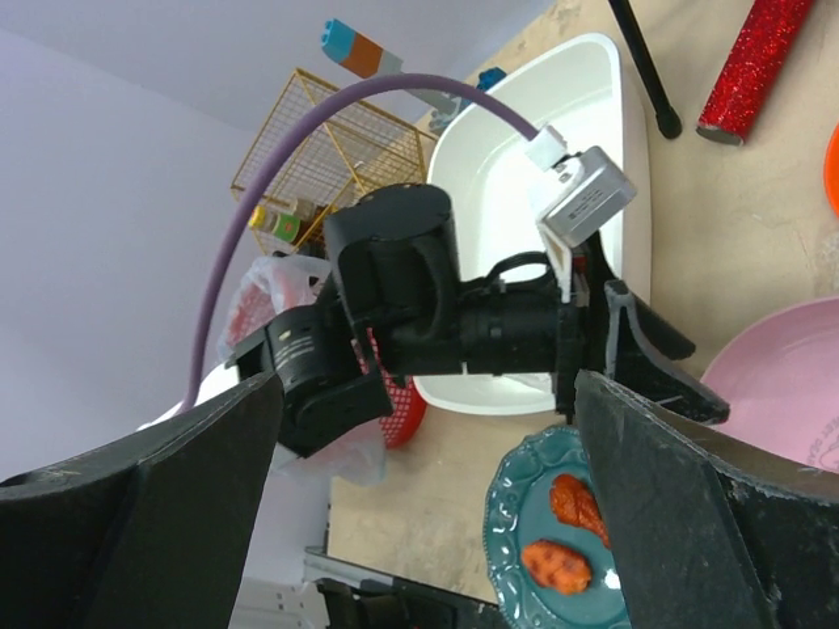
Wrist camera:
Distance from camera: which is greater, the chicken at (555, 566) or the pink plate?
chicken

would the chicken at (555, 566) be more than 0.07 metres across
No

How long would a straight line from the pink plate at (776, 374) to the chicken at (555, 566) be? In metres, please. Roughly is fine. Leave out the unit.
0.24

